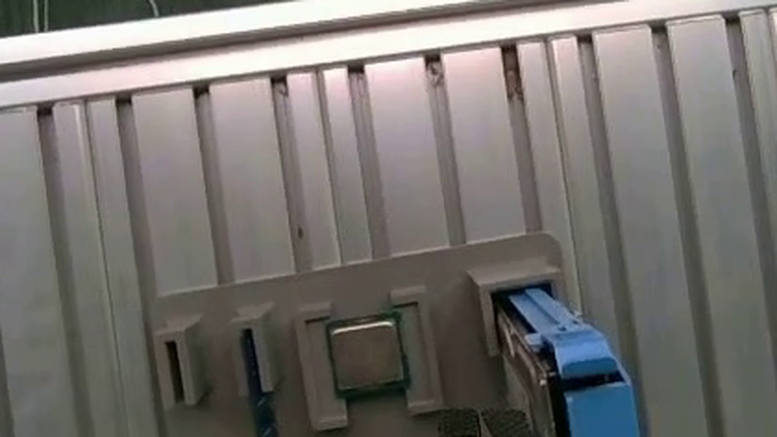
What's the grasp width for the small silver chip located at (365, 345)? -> roughly 0.035 m
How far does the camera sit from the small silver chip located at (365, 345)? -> The depth is 0.354 m.
